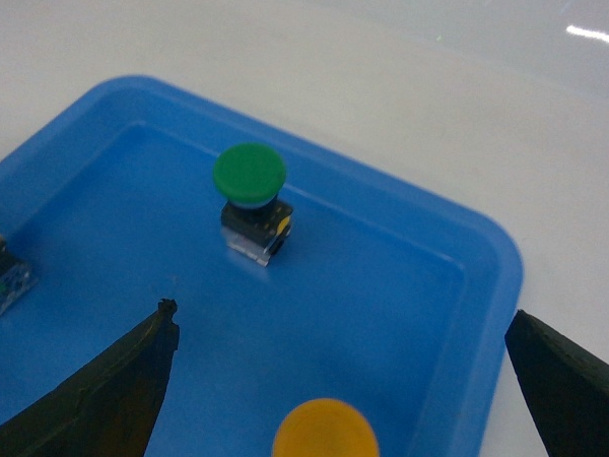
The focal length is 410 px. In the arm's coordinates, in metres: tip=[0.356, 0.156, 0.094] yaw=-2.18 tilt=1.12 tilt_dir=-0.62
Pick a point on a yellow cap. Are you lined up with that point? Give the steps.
Yellow cap: at (326, 436)
Spot straight below the gripper: (316, 419)
Error right in the picture ≈ 0.001 m
Error up in the picture ≈ -0.017 m
Picture right, in the arm's axes = (cos(yaw), sin(yaw)) = (cos(-2.18), sin(-2.18)) = (-0.572, -0.820)
Picture up, in the arm's axes = (-sin(yaw), cos(yaw)) = (0.820, -0.572)
Move = error right * picture right + error up * picture up = 0.001 * (-0.572, -0.820) + (-0.017) * (0.820, -0.572) = (-0.015, 0.009) m
New position = tip + move = (0.356, 0.156) + (-0.015, 0.009) = (0.341, 0.165) m
Distance to move = sqrt((-0.015)^2 + 0.009^2) = 0.017 m
Lined up (within 0.02 m)? 0.017 < 0.02, so yes
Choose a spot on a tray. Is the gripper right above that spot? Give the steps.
Tray: at (381, 283)
Spot straight below the gripper: (316, 419)
Error right in the picture ≈ 0.043 m
Error up in the picture ≈ 0.082 m
Picture right, in the arm's axes = (cos(yaw), sin(yaw)) = (cos(-2.18), sin(-2.18)) = (-0.572, -0.820)
Picture up, in the arm's axes = (-sin(yaw), cos(yaw)) = (0.820, -0.572)
Move = error right * picture right + error up * picture up = 0.043 * (-0.572, -0.820) + 0.082 * (0.820, -0.572) = (0.043, -0.082) m
New position = tip + move = (0.356, 0.156) + (0.043, -0.082) = (0.399, 0.074) m
Distance to move = sqrt(0.043^2 + (-0.082)^2) = 0.093 m
Lined up (within 0.02 m)? 0.093 >= 0.02, so no
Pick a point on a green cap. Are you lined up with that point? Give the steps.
Green cap: at (248, 172)
Spot straight below the gripper: (316, 419)
Error right in the picture ≈ -0.039 m
Error up in the picture ≈ 0.106 m
Picture right, in the arm's axes = (cos(yaw), sin(yaw)) = (cos(-2.18), sin(-2.18)) = (-0.572, -0.820)
Picture up, in the arm's axes = (-sin(yaw), cos(yaw)) = (0.820, -0.572)
Move = error right * picture right + error up * picture up = -0.039 * (-0.572, -0.820) + 0.106 * (0.820, -0.572) = (0.109, -0.029) m
New position = tip + move = (0.356, 0.156) + (0.109, -0.029) = (0.465, 0.127) m
Distance to move = sqrt(0.109^2 + (-0.029)^2) = 0.113 m
Lined up (within 0.02 m)? 0.113 >= 0.02, so no
